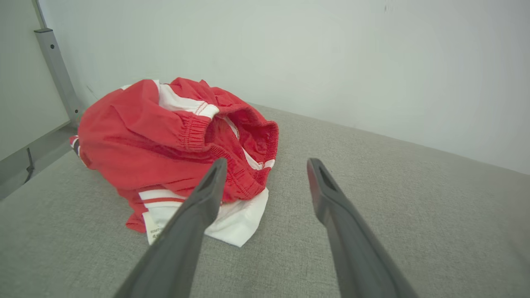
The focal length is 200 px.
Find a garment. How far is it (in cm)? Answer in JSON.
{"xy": [165, 136], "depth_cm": 16.7}
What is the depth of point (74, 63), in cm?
63.2
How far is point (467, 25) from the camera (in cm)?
43.6
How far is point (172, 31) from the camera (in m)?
0.55
